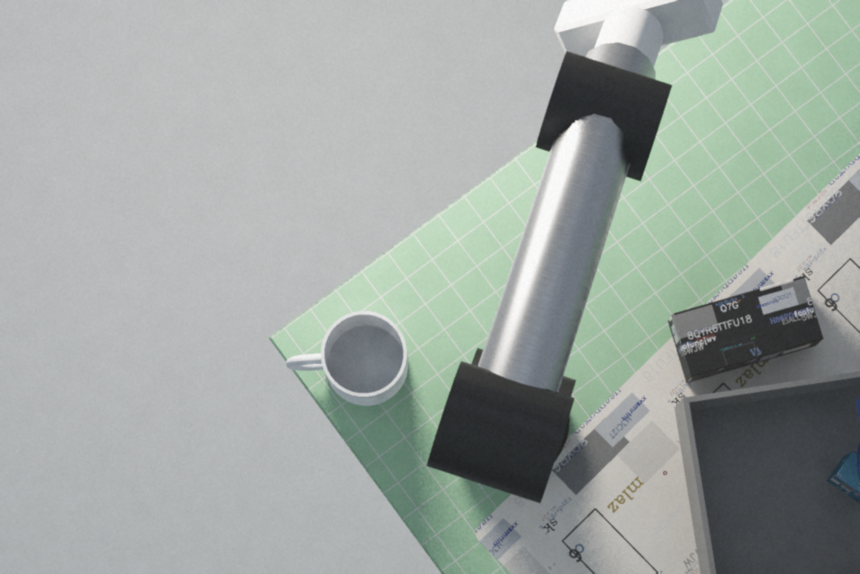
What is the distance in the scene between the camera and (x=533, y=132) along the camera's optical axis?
426.9 centimetres

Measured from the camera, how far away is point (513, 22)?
428.6 cm

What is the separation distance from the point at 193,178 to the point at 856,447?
1.266 meters

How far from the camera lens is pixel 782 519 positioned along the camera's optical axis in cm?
327.0

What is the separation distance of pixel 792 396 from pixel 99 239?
4.149 ft

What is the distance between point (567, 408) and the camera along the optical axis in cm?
267.9

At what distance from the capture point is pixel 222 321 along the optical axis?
4.242 meters

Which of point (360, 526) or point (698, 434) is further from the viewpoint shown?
point (360, 526)

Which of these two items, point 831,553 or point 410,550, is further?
point 410,550

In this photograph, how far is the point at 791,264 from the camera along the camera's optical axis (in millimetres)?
3304

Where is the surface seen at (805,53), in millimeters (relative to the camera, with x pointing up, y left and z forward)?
(237, -382, 3330)

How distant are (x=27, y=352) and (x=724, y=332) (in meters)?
1.300

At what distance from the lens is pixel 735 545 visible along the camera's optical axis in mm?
3268

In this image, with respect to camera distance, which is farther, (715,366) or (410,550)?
(410,550)

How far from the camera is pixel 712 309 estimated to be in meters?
3.225

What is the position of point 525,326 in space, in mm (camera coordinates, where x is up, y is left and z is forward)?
(-33, -80, 2731)

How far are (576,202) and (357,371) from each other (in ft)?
1.764
